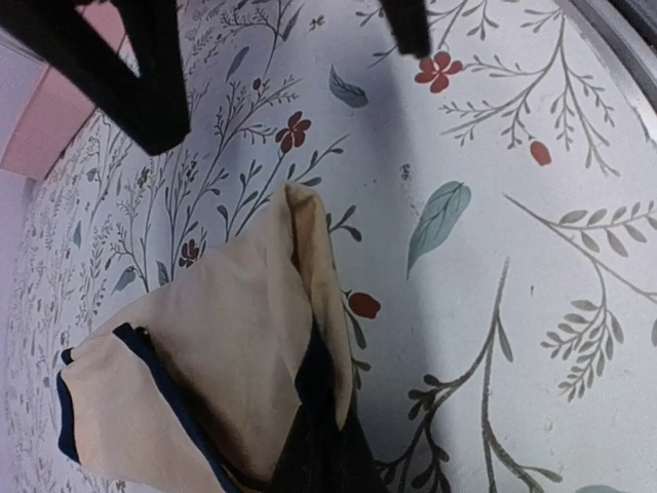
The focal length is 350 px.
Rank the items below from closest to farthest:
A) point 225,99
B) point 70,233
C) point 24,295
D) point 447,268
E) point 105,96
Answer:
point 105,96 → point 447,268 → point 225,99 → point 70,233 → point 24,295

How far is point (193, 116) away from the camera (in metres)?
0.190

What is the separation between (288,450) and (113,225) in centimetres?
20.7

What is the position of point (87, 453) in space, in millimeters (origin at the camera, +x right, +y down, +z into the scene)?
(-133, 119, 140)

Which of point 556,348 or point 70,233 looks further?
point 70,233

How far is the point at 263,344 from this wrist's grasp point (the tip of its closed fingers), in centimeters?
3.1

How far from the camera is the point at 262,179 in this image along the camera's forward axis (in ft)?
0.465

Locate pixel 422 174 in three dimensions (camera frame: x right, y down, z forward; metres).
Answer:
(0.030, -0.021, 0.105)

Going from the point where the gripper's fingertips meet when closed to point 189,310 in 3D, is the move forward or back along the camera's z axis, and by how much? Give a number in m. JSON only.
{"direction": "forward", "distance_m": 0.038}

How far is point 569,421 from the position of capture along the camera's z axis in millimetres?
65

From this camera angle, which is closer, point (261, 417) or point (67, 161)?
point (261, 417)

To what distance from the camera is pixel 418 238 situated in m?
0.101

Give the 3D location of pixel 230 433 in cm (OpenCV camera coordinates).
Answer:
(-3.3, 6.7, 10.7)

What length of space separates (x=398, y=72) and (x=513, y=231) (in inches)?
2.92

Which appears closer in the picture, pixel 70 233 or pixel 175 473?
pixel 175 473

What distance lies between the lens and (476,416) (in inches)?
3.07

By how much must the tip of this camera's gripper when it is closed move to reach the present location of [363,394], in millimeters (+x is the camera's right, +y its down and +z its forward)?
(11, -7, 2)

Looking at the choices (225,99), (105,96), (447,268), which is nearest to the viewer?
(105,96)

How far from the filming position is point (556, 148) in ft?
0.276

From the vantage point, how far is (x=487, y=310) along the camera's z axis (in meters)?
0.085

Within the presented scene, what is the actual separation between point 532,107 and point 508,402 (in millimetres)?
86

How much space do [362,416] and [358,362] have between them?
0.017 meters

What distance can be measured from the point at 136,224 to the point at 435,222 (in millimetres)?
175

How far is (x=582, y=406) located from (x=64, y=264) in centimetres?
36.1

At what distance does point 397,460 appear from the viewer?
0.278 feet

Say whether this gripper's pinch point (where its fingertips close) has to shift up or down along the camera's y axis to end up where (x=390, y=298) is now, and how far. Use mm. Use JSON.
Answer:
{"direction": "up", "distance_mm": 35}

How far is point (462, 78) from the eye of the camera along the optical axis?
10.6cm
